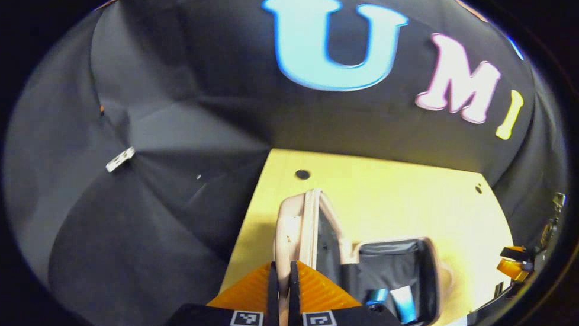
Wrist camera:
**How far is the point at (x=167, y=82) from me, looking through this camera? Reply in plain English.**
From the lens, the point at (x=167, y=82) is about 42.8 cm away.

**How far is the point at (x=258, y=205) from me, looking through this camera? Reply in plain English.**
From the lens, the point at (x=258, y=205) is about 55.2 cm away.

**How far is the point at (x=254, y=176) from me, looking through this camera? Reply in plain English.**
From the lens, the point at (x=254, y=176) is about 79.1 cm away.

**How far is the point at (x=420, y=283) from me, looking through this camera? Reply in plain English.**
From the lens, the point at (x=420, y=283) is about 29.7 cm away.

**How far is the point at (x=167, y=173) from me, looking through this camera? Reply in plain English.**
From the lens, the point at (x=167, y=173) is about 54.8 cm away.

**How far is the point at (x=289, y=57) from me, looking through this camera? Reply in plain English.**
From the lens, the point at (x=289, y=57) is about 38.5 cm away.

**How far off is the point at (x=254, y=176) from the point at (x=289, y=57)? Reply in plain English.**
Straight-line distance, the point at (x=289, y=57) to the point at (x=254, y=176): 55.0 cm.

